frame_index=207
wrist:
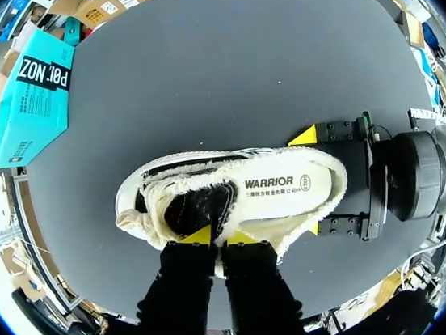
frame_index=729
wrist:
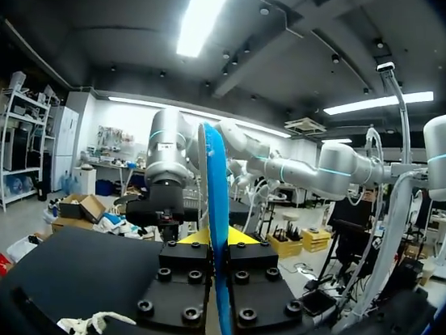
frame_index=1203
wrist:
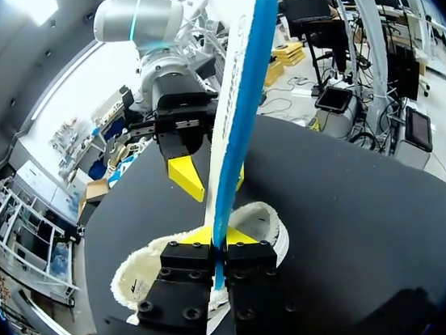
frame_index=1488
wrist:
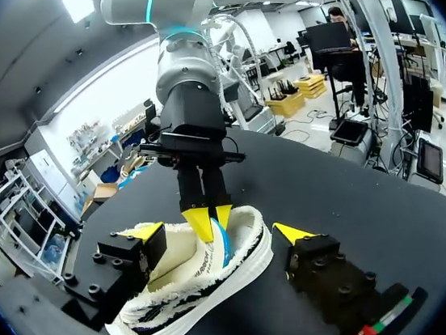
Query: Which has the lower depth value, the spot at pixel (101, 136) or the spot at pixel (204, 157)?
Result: the spot at pixel (204, 157)
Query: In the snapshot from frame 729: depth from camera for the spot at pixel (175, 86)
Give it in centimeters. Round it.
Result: around 413 cm
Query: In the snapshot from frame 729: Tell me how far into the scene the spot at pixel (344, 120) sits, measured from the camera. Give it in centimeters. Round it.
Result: around 412 cm
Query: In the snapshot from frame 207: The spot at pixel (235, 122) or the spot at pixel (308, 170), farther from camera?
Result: the spot at pixel (235, 122)
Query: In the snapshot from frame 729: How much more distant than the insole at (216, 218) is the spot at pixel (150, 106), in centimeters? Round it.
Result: around 438 cm
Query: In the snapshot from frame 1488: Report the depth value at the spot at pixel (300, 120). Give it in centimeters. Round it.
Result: around 188 cm
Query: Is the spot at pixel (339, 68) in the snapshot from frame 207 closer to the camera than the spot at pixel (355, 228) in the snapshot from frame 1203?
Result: no
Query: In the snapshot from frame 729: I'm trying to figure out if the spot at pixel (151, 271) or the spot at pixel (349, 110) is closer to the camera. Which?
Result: the spot at pixel (151, 271)
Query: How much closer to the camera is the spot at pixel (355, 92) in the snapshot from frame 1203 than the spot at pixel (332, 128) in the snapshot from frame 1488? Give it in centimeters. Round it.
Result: 70 cm
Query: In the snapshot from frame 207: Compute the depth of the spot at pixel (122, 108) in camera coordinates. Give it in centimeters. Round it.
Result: around 21 cm
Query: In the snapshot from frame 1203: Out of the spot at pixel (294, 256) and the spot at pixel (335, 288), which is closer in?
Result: the spot at pixel (335, 288)
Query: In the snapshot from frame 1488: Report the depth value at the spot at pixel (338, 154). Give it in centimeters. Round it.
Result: around 87 cm
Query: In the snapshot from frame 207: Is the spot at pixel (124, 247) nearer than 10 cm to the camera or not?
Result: no
